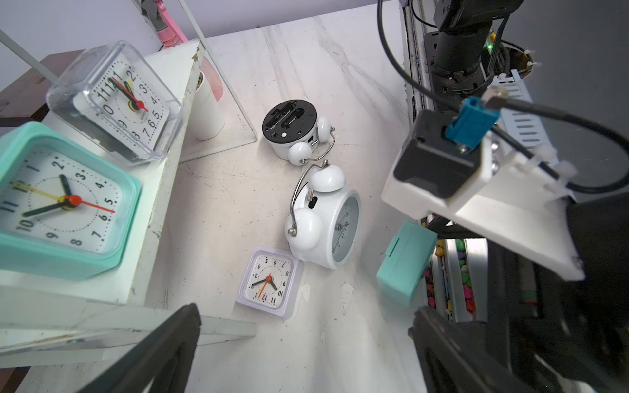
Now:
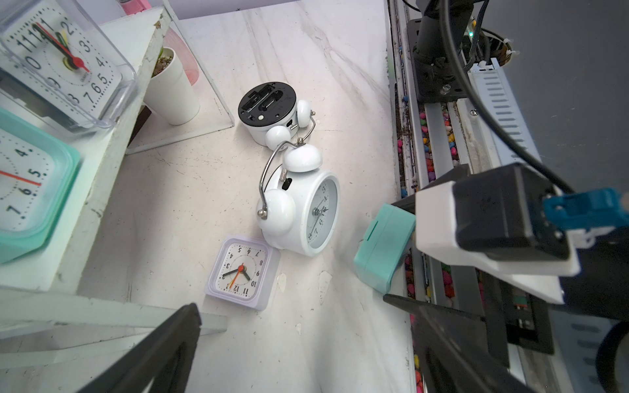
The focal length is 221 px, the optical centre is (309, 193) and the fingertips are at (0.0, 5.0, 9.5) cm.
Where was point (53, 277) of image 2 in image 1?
[128, 292]
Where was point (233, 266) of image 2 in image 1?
[261, 276]
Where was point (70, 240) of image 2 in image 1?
[139, 260]
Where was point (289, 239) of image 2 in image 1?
[314, 253]
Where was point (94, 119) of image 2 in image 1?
[151, 151]
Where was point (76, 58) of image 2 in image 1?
[138, 101]
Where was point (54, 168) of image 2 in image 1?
[122, 196]
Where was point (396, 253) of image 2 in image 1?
[417, 267]
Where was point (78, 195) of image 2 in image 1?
[141, 219]
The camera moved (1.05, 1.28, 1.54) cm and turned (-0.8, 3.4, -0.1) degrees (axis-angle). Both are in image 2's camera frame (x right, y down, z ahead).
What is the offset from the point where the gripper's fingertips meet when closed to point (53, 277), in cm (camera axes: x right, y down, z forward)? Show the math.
In image 1: (128, 292)
Lens distortion: small
Corrected for the turn = (128, 292) rotated by (0.8, -3.4, 0.1) degrees = (106, 293)
Disparity in x = 106 - 53 = 53 px
Pixels from centre = 106 - 309 = -203 px
Depth = (focal length · move right - pixels from centre · move ahead) / disparity = (221 · 1.05 - (-203) · 1.54) / 53 = (232.05 - (-312.62)) / 53 = 544.67 / 53 = 10.3 cm
Right of the camera ≈ -12.0 cm
Down from the camera ≈ 3.7 cm
Offset = (right, down, depth) - fingertips = (-12.0, 3.7, 10.3) - (0.0, 5.0, 9.5) = (-12.0, -1.3, 0.8) cm
Would the fingertips close on that exact spot? no
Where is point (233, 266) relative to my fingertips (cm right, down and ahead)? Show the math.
In image 1: (261, 276)
Lens distortion: small
Corrected for the turn = (261, 276) rotated by (0.8, -3.4, 0.1) degrees = (247, 274)
Disparity in x = 247 - 233 = 14 px
Pixels from centre = 247 - 309 = -62 px
Depth = (focal length · move right - pixels from centre · move ahead) / disparity = (221 · 1.05 - (-62) · 1.54) / 14 = (232.05 - (-95.48)) / 14 = 327.53 / 14 = 23.4 cm
Right of the camera ≈ -8.0 cm
Down from the camera ≈ 7.2 cm
Offset = (right, down, depth) - fingertips = (-8.0, 7.2, 23.4) - (0.0, 5.0, 9.5) = (-8.0, 2.2, 13.9) cm
Would the fingertips close on that exact spot? no
